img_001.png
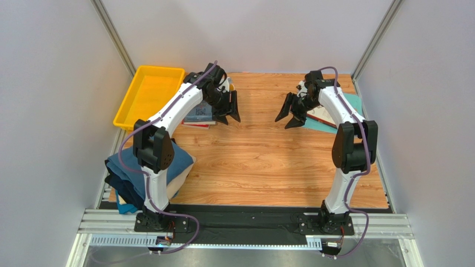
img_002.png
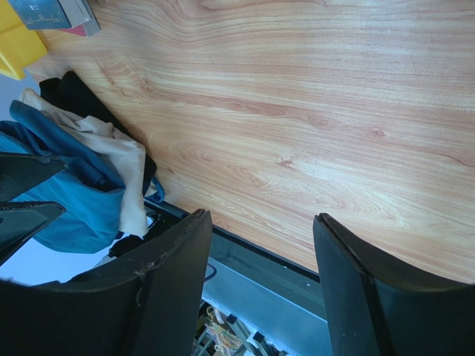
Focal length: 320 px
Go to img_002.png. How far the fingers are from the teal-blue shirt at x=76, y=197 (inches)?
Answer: 16.6 inches
